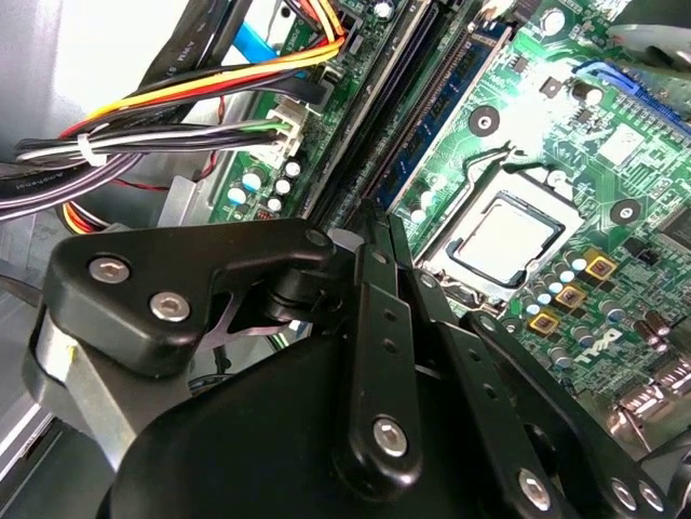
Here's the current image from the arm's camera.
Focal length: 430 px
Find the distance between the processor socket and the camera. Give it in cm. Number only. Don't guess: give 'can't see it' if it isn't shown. 18.5
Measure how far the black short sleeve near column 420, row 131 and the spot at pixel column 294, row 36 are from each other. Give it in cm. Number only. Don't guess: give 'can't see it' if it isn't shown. can't see it
